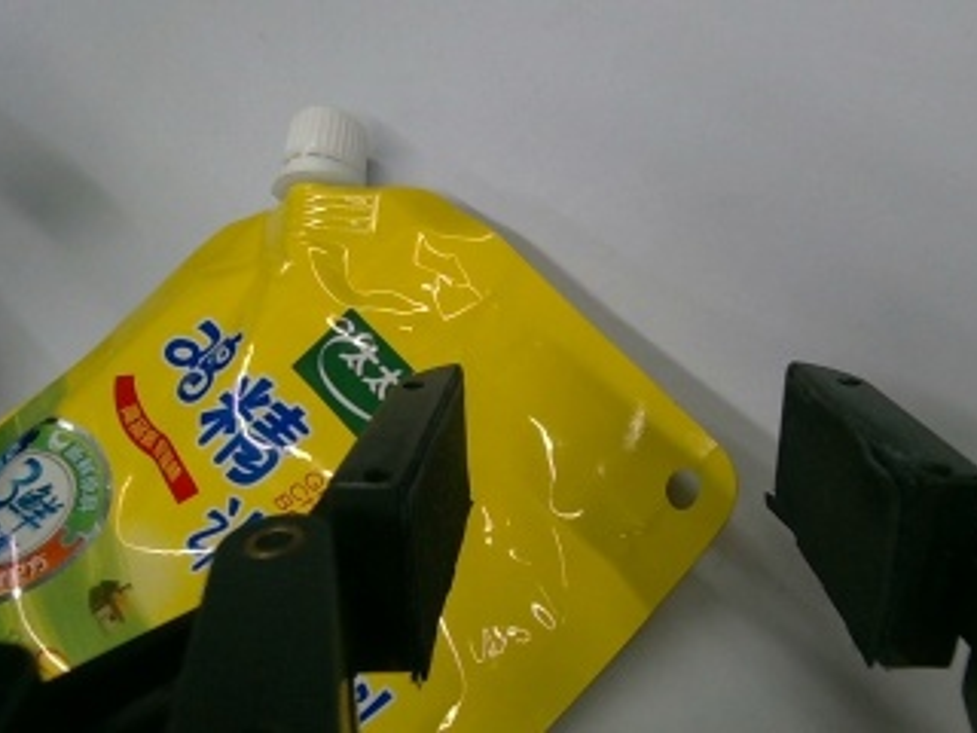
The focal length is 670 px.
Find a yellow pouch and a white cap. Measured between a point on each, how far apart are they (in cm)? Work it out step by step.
Yellow pouch: pixel (355, 288), depth ≈ 15.1 cm
White cap: pixel (328, 145), depth ≈ 16.1 cm
Gap across the image ≈ 3.8 cm
Depth gap = 16.1 − 15.1 = 1.0 cm
Straight-line distance = √(gap across the image² + depth gap²) = √(3.8² + 1.0²) = 3.9 cm
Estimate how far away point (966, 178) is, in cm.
13.3
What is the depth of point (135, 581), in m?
0.144
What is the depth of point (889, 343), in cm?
12.9
